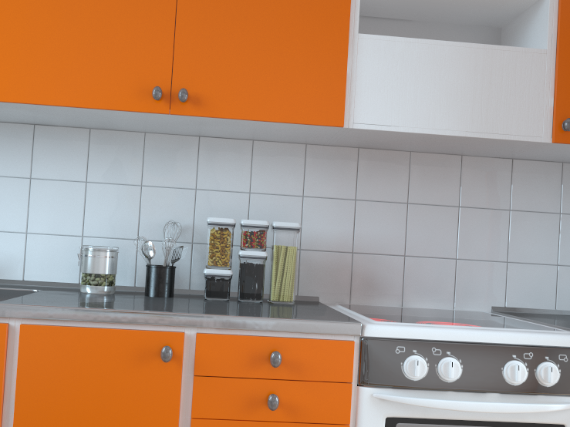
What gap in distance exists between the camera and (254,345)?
1.69 metres

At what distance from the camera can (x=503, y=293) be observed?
8.07ft

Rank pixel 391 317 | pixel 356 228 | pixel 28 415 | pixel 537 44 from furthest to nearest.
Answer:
pixel 356 228, pixel 537 44, pixel 391 317, pixel 28 415

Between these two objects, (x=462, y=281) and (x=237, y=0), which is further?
(x=462, y=281)

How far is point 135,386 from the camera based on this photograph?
165cm

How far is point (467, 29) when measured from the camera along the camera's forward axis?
8.20 ft

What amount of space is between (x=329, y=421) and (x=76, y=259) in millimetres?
1081

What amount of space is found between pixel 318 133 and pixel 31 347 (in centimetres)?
108

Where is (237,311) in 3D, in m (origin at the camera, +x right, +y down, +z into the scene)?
(-0.12, 0.26, 1.80)

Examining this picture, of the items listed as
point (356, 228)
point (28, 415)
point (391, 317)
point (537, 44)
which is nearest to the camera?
point (28, 415)

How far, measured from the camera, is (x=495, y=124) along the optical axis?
2.12 m

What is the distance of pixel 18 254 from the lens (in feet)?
7.48

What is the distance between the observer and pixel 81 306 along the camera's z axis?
1.68m

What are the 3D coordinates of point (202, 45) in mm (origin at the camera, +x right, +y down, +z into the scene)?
(-244, -494, 2022)

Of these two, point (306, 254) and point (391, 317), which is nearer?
point (391, 317)

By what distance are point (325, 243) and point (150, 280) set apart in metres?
0.64

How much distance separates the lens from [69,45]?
1979 mm

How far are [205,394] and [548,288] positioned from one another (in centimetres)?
141

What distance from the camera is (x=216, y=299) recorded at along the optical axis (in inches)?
84.2

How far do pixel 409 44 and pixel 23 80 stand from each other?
3.77ft

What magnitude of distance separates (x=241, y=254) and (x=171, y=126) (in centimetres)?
48

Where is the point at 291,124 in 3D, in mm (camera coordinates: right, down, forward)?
(20, -267, 2063)

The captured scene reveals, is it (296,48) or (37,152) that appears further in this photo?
(37,152)
